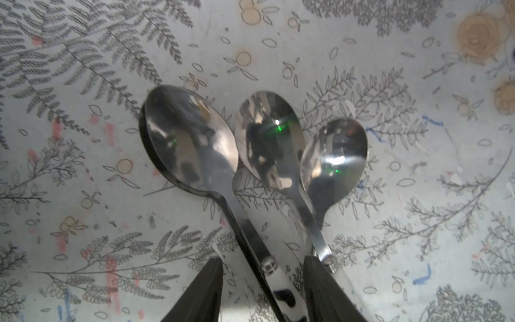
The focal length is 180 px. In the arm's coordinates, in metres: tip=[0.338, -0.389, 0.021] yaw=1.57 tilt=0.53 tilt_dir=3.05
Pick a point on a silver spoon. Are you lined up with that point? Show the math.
Silver spoon: pixel (333, 162)
Spot straight below the gripper: (260, 264)
Offset right in the image ≈ 0.037 m
Offset up in the image ≈ 0.049 m
Image right, in the arm's axes = (cos(yaw), sin(yaw)) = (cos(1.57), sin(1.57)) = (0.001, 1.000)
Image up, in the arm's axes = (-sin(yaw), cos(yaw)) = (-1.000, 0.001)
Move = offset right * image right + offset up * image up = 0.037 * (0.001, 1.000) + 0.049 * (-1.000, 0.001) = (-0.049, 0.037) m
Target = tip + move = (0.338, -0.389) + (-0.049, 0.037) = (0.289, -0.352) m
Distance to move = sqrt((-0.049)^2 + 0.037^2) = 0.061 m
Lined up (within 0.02 m)? 0.061 >= 0.02, so no
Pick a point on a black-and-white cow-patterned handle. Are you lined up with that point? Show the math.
Black-and-white cow-patterned handle: pixel (288, 299)
Spot straight below the gripper: (260, 264)
Offset right in the image ≈ 0.014 m
Offset up in the image ≈ -0.014 m
Image right, in the arm's axes = (cos(yaw), sin(yaw)) = (cos(1.57), sin(1.57)) = (0.001, 1.000)
Image up, in the arm's axes = (-sin(yaw), cos(yaw)) = (-1.000, 0.001)
Move = offset right * image right + offset up * image up = 0.014 * (0.001, 1.000) + (-0.014) * (-1.000, 0.001) = (0.014, 0.014) m
Target = tip + move = (0.338, -0.389) + (0.014, 0.014) = (0.352, -0.375) m
Distance to move = sqrt(0.014^2 + 0.014^2) = 0.01980 m
Lined up (within 0.02 m)? 0.01980 < 0.02, so yes
